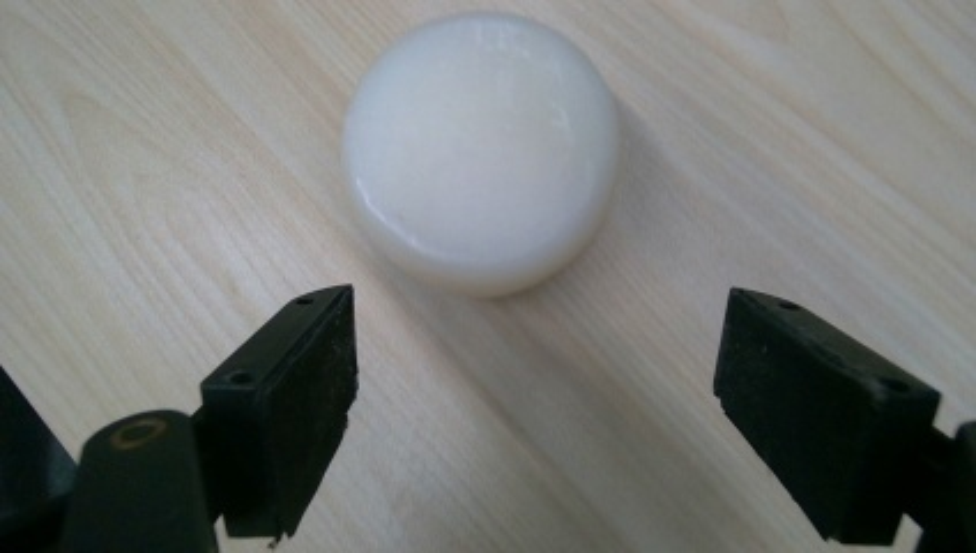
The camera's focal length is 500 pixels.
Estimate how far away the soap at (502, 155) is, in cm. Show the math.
Actual span ~ 6.1 cm
Edge pixels: (344, 155), (618, 155)
Apparent span = 618 - 344 = 274 px
Depth = focal length * actual span / apparent span = 500 * 6.1 / 274 = 11.1 cm
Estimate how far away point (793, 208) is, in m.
0.137
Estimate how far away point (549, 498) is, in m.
0.136
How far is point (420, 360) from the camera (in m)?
0.142
